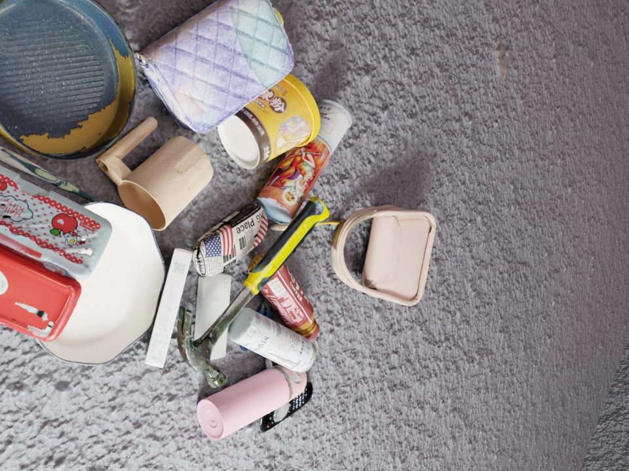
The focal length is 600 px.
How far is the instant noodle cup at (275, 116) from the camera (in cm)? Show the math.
Opposite edges: (230, 157), (313, 97)
Physical size across the view: about 15.3 cm
Size in the image = sqrt((313 - 230)^2 + (157 - 97)^2) = 102 px
Distance = focal length * physical size / size in the image = 600 * 15.3 / 102 = 90.0 cm
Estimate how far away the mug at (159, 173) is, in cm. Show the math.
Opposite edges: (121, 139), (189, 203)
Physical size across the view: about 12.5 cm
Size in the image = sqrt((189 - 121)^2 + (203 - 139)^2) = 93 px
Distance = focal length * physical size / size in the image = 600 * 12.5 / 93 = 80.6 cm
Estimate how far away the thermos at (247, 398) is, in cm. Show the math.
Opposite edges: (201, 428), (308, 379)
Physical size across the view: about 19.1 cm
Size in the image = sqrt((308 - 201)^2 + (428 - 379)^2) = 118 px
Distance = focal length * physical size / size in the image = 600 * 19.1 / 118 = 97.1 cm
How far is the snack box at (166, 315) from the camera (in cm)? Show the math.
Opposite edges: (184, 249), (154, 366)
Physical size across the view: about 16.7 cm
Size in the image = sqrt((184 - 154)^2 + (366 - 249)^2) = 121 px
Distance = focal length * physical size / size in the image = 600 * 16.7 / 121 = 82.8 cm
